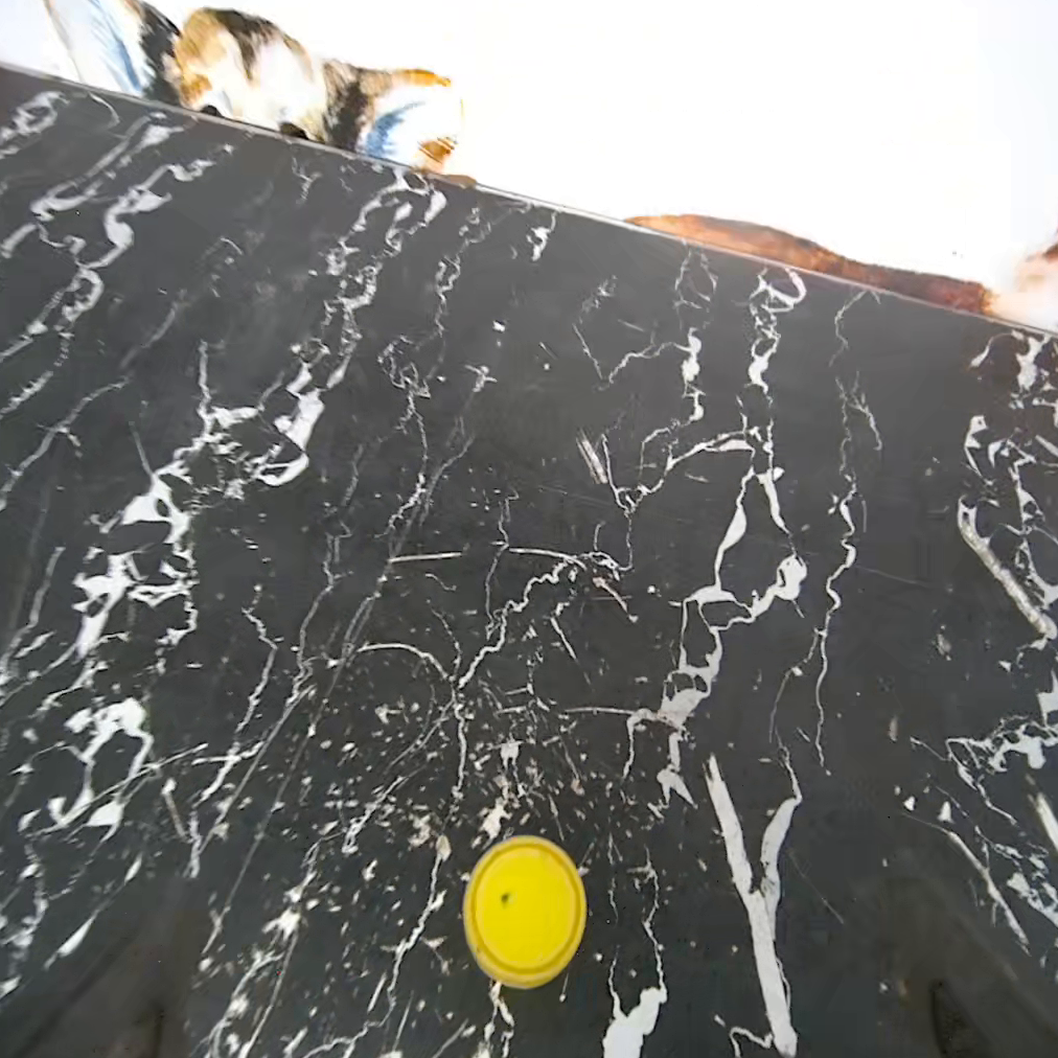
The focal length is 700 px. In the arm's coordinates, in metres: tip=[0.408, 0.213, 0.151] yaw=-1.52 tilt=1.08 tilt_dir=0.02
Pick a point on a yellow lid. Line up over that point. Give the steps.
Yellow lid: at (524, 895)
Going straight down, the gripper lands at: (527, 972)
Gap right in the image ~ -0.001 m
Gap up in the image ~ 0.016 m
Image right, in the arm's axes = (cos(yaw), sin(yaw)) = (cos(-1.52), sin(-1.52)) = (0.051, -0.999)
Image up, in the arm's axes = (-sin(yaw), cos(yaw)) = (0.999, 0.051)
Move = gap right * image right + gap up * image up = -0.001 * (0.051, -0.999) + 0.016 * (0.999, 0.051) = (0.016, 0.002) m
Target = tip + move = (0.408, 0.213) + (0.016, 0.002) = (0.424, 0.215) m
Length of the move = sqrt(0.016**2 + 0.002**2) = 0.016 m
Lined up to begin with (within 0.02 m)? 0.016 < 0.02, so yes
